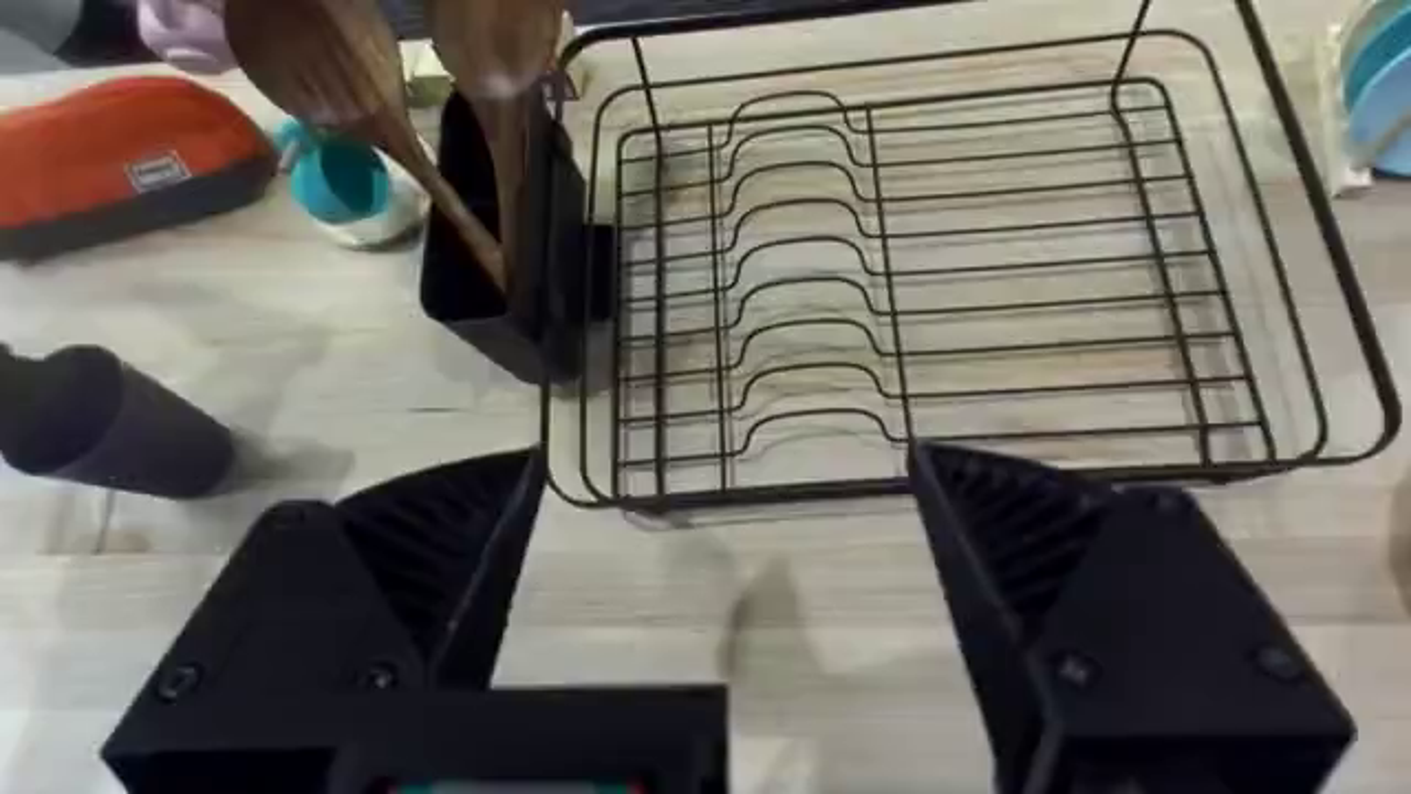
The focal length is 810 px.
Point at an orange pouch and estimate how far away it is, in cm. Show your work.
Position in the image: (139, 155)
Opposite edges: (108, 83), (144, 231)
Span in pixels = √((144 − 108)² + (231 − 83)²) = 152 px
Physical span ≈ 11.1 cm
Depth = focal length × physical span / span in pixels = 810 × 11.1 / 152 = 59.2 cm
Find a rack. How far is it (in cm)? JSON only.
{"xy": [962, 245], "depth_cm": 51.8}
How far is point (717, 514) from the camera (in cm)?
47.6
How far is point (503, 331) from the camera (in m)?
0.409
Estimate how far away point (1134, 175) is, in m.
0.520
